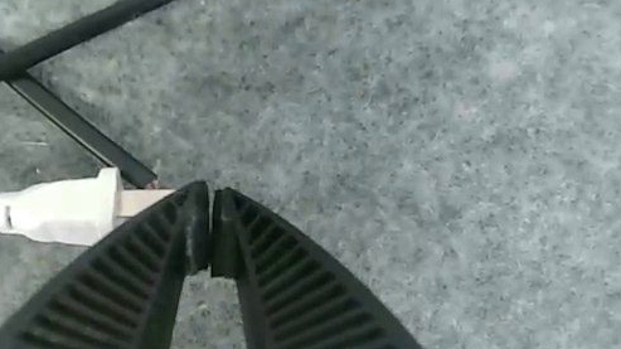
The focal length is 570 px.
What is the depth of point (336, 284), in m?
0.097
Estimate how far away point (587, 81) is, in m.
0.149
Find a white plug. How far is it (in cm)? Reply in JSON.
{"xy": [73, 212], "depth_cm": 12.1}
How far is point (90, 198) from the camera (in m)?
0.121
